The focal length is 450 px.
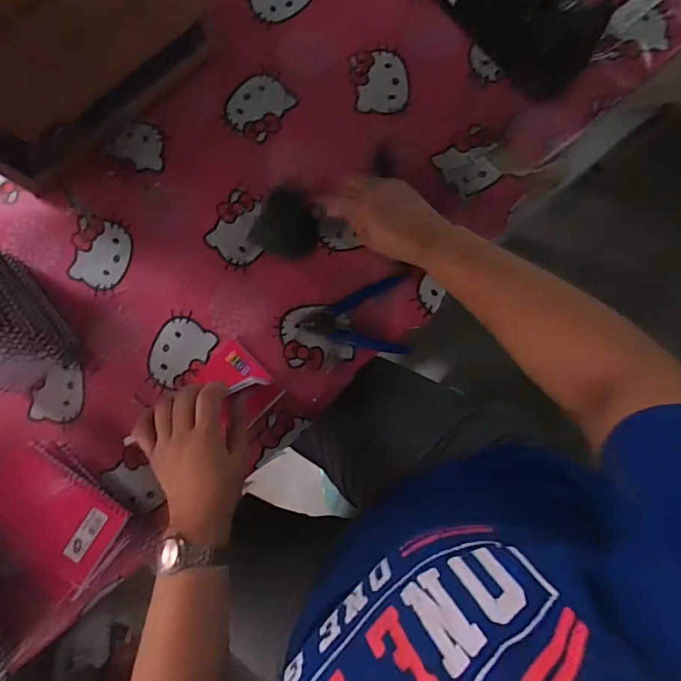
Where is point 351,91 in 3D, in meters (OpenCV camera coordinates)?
(0.013, -0.294, 0.529)

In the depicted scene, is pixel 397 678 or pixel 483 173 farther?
pixel 483 173

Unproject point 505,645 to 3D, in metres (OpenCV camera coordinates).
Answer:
(0.074, 0.138, 0.206)

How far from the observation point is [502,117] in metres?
0.513

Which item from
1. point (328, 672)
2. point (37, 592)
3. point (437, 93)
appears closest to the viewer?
point (328, 672)

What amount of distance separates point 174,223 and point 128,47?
175 mm

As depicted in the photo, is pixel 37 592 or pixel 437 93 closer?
pixel 37 592

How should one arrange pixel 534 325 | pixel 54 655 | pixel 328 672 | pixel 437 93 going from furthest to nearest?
pixel 54 655
pixel 437 93
pixel 534 325
pixel 328 672

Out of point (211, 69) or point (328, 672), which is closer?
point (328, 672)

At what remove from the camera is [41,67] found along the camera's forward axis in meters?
0.407

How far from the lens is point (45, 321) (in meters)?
0.471

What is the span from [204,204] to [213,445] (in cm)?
28.6

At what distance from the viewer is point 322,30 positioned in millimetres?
536

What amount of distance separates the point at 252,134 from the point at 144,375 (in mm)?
308

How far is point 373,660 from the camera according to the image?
238 mm

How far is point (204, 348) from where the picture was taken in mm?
506

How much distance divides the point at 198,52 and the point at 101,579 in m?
0.605

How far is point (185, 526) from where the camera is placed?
1.285 ft

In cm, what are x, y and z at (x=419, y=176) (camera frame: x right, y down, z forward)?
(9.0, -18.8, 51.4)

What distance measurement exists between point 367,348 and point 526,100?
338mm

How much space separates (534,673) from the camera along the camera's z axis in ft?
0.623

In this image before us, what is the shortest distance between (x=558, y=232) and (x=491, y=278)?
0.968 m

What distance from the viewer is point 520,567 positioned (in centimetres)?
22.6
